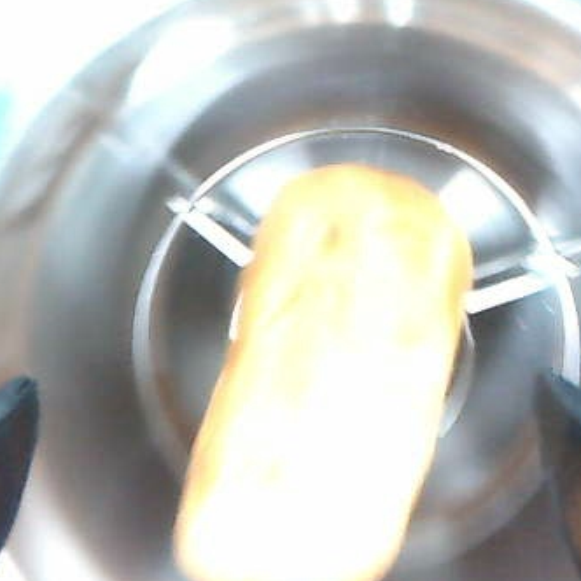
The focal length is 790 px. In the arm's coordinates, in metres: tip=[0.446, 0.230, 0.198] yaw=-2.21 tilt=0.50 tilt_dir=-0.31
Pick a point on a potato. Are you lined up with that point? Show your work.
Potato: pixel (326, 380)
Going straight down, the gripper lands at: (314, 380)
Offset right in the image ≈ 0.002 m
Offset up in the image ≈ 0.000 m
Image right, in the arm's axes = (cos(yaw), sin(yaw)) = (cos(-2.21), sin(-2.21)) = (-0.597, -0.803)
Image up, in the arm's axes = (-sin(yaw), cos(yaw)) = (0.803, -0.597)
Move = offset right × image right + offset up × image up = 0.002 × (-0.597, -0.803) + 0.000 × (0.803, -0.597) = (-0.001, -0.002) m
Goal = tip + move = (0.446, 0.230) + (-0.001, -0.002) = (0.445, 0.228) m
Length of the move = √((-0.001)² + (-0.002)²) = 0.002 m
Lined up (within 0.02 m)? 0.002 < 0.02, so yes
